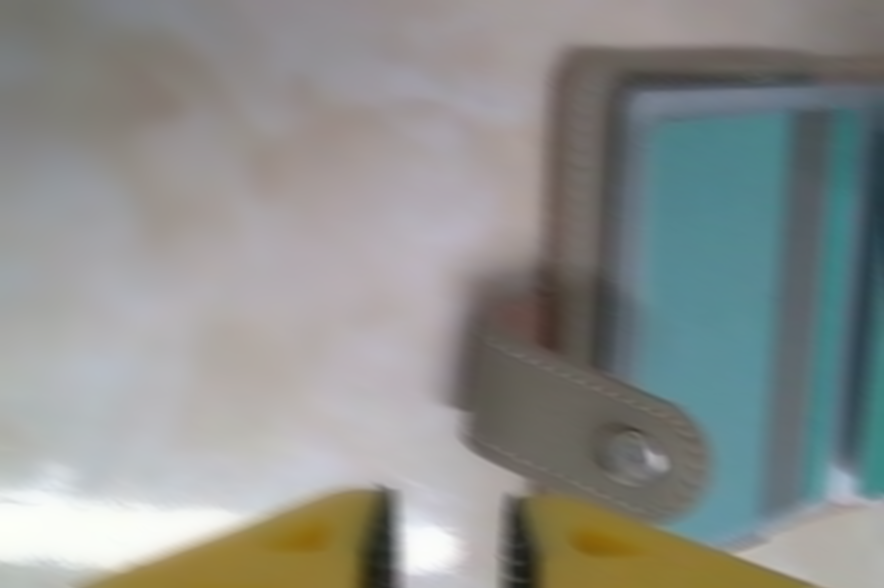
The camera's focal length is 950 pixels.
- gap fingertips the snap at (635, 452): 2.5 in.
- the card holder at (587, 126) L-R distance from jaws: Right by 0.9 in.
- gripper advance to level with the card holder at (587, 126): 3.2 in.
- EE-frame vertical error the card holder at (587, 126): Up by 0.4 in.
